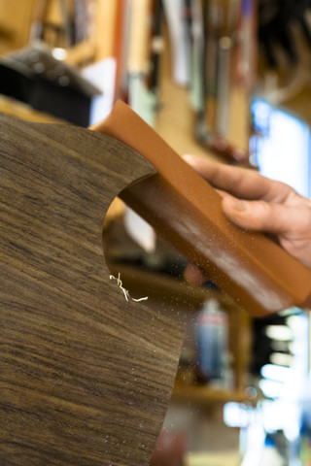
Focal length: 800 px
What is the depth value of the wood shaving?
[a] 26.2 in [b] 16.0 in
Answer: [b]
